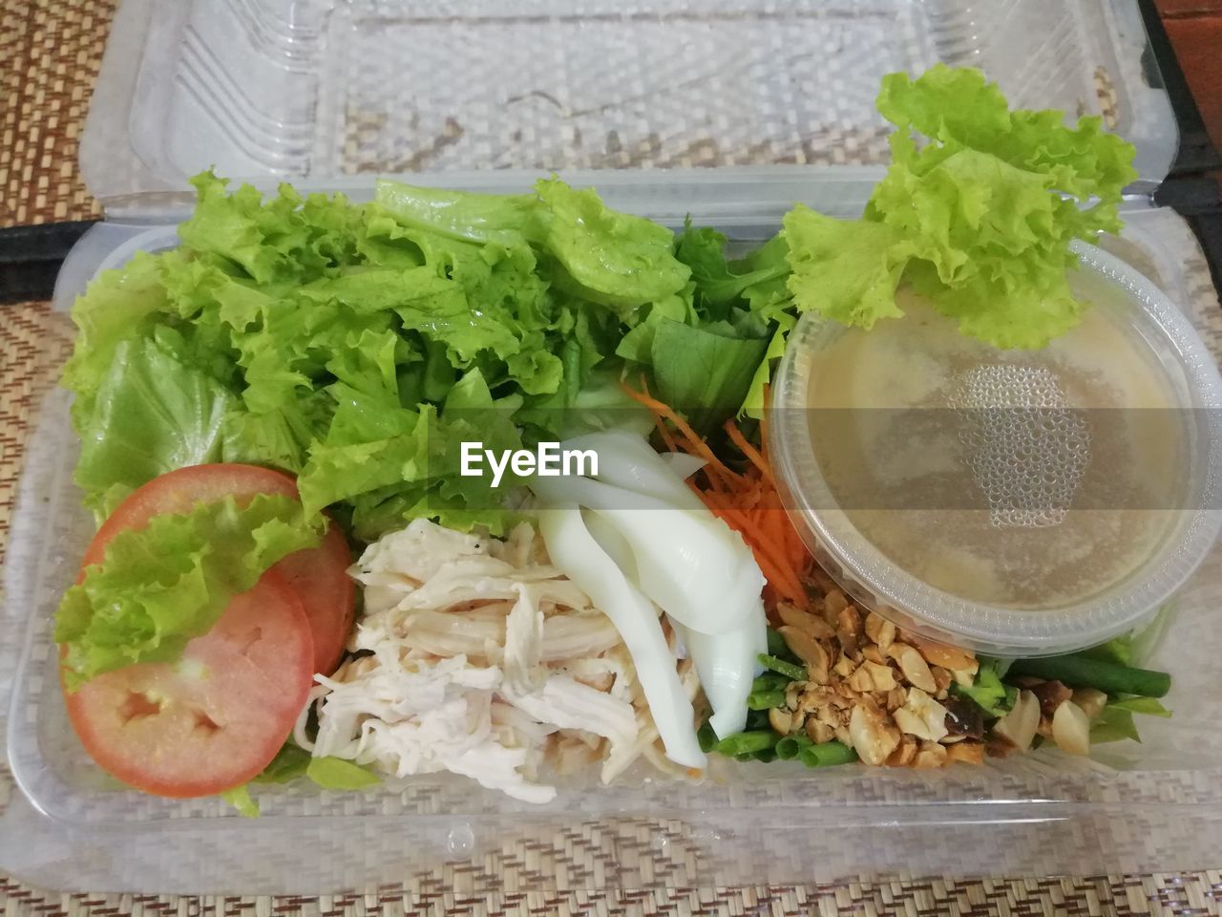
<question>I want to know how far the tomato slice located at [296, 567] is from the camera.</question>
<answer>0.211 m or so.</answer>
